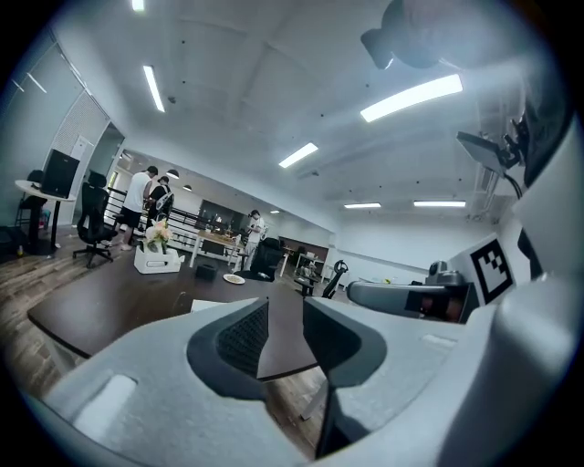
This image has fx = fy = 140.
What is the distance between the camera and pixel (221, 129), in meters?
3.14

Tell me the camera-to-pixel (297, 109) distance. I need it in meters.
2.23

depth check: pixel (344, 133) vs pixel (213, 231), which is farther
pixel (213, 231)

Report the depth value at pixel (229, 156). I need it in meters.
3.42

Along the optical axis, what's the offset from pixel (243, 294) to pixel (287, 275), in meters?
3.89

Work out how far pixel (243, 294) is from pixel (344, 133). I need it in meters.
3.25

